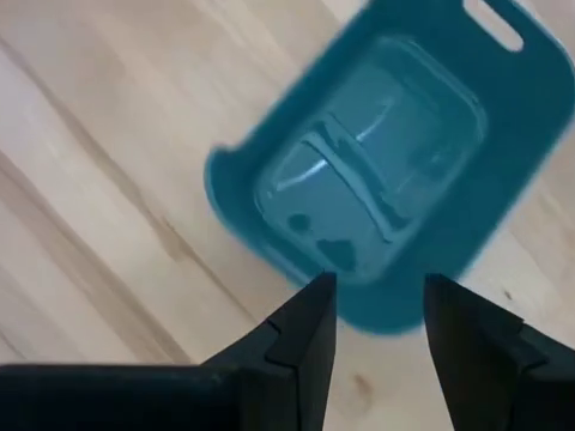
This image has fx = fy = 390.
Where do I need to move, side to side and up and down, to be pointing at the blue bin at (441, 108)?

Just 6.2 centimeters right and 3.1 centimeters up.

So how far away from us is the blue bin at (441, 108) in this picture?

Around 29.6 centimeters.

